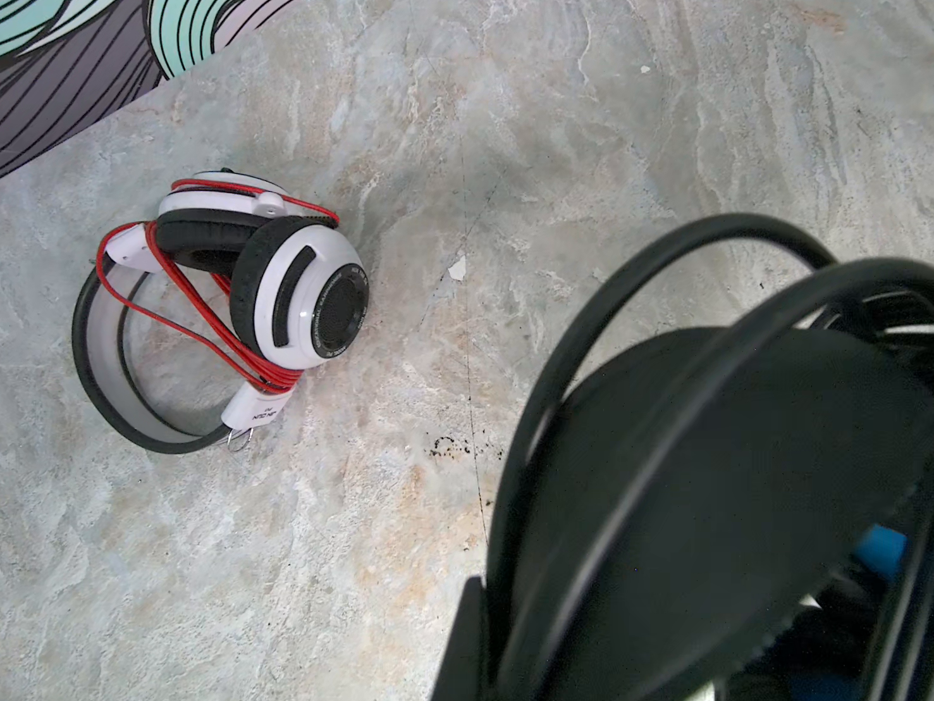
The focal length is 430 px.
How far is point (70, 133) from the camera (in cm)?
41.9
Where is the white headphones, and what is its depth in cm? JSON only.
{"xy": [227, 227], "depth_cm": 27.5}
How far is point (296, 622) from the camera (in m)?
0.316
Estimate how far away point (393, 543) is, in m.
0.324
